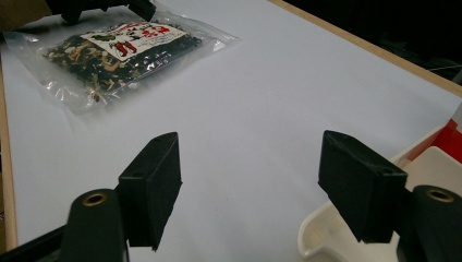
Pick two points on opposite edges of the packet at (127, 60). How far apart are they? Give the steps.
Physical size ~ 27.2 cm
Edges: (31, 74), (223, 48)
Apparent size = sqrt((223 - 31)**2 + (74 - 48)**2) = 194 px
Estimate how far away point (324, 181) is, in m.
0.095
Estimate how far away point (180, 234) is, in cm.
18.8
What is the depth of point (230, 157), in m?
0.240
